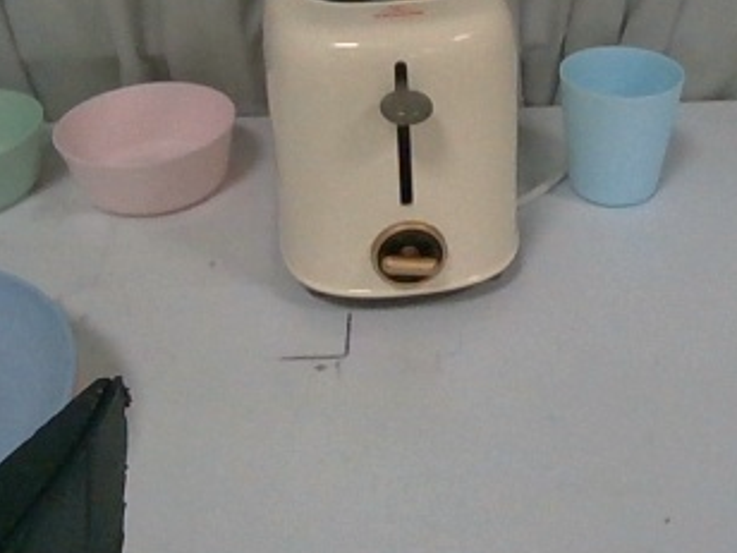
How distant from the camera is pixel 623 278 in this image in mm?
545

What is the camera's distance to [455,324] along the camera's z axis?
0.52 metres

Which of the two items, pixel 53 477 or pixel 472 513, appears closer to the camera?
pixel 53 477

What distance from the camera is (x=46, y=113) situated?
0.71 m

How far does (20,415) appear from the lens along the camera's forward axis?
18.26 inches

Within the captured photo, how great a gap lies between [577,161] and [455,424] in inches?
8.80

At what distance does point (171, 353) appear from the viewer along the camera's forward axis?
0.51 meters

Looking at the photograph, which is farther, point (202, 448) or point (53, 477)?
point (202, 448)

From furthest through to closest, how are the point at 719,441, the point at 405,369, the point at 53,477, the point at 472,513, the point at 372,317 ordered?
the point at 372,317, the point at 405,369, the point at 719,441, the point at 472,513, the point at 53,477

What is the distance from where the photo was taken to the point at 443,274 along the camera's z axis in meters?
0.51

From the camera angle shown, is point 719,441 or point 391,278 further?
point 391,278

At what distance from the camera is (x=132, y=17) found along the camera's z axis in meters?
0.66

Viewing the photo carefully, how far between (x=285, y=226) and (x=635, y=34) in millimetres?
314

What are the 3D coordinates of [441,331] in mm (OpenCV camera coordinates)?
(39, 28, 512)

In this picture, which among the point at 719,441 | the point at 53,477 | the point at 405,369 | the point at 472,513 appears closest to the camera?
the point at 53,477

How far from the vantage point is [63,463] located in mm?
85

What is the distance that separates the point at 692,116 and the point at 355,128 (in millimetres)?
350

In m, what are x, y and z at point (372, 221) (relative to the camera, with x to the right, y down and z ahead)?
(0.002, -0.029, 0.487)

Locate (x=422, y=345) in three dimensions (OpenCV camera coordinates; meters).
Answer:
(0.028, 0.035, 0.504)

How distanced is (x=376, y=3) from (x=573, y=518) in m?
0.26

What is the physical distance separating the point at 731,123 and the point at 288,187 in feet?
1.21

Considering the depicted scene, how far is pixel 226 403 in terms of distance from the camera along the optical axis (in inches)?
18.83

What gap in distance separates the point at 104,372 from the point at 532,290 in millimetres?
235
